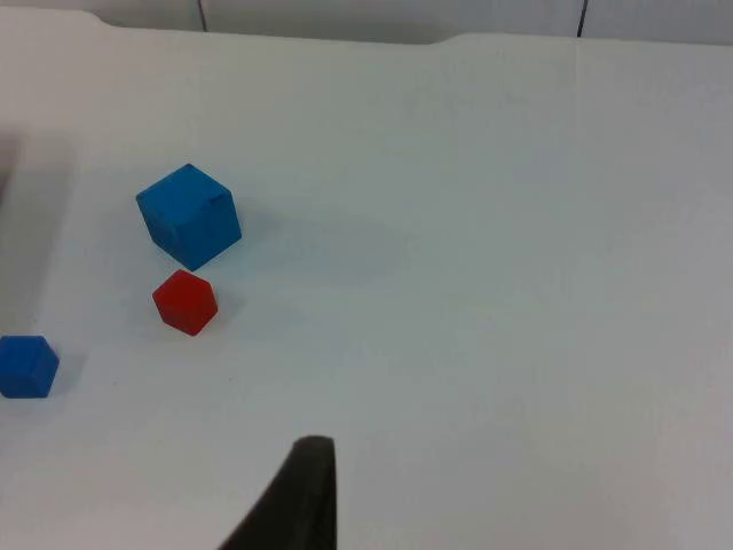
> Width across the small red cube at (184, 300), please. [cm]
4.1 cm
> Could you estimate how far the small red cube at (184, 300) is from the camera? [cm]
46.7 cm
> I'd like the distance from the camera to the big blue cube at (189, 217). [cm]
48.9 cm
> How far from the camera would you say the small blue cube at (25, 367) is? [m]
0.438 m
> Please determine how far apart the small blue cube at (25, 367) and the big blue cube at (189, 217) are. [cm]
14.2 cm
